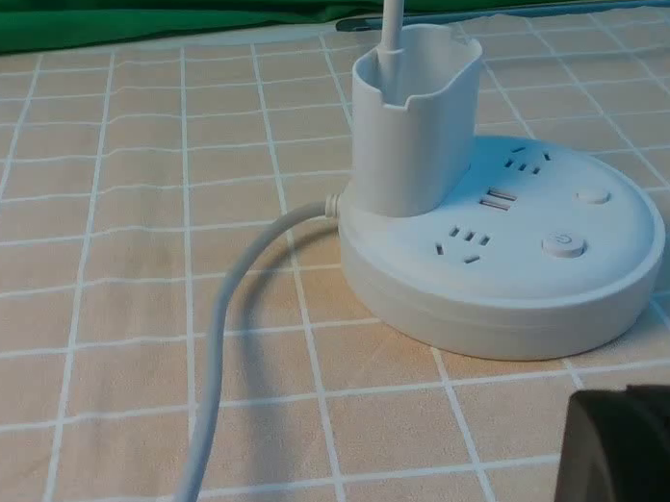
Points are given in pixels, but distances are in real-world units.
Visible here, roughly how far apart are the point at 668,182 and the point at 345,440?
233 millimetres

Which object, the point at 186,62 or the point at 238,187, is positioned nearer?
the point at 238,187

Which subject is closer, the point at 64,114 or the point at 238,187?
the point at 238,187

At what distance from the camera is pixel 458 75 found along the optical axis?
341mm

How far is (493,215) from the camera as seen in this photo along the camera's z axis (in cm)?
36.1

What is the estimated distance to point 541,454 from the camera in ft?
0.998

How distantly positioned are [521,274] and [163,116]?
0.825ft

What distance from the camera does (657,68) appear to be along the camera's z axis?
546 millimetres

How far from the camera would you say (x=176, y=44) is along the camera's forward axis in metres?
0.576

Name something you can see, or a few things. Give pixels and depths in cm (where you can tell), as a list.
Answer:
- white cord (217,330)
- power button (563,245): 34.4 cm

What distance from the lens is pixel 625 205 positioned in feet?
1.213

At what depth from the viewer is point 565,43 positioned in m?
0.574

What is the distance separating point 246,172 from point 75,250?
0.328 ft

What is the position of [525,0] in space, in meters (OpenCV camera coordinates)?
(0.133, -0.176, 0.614)

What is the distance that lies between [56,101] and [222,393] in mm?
267

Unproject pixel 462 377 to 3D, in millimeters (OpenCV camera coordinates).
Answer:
(48, 48, 333)

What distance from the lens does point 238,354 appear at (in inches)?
13.48

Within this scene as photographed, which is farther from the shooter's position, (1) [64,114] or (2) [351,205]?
(1) [64,114]
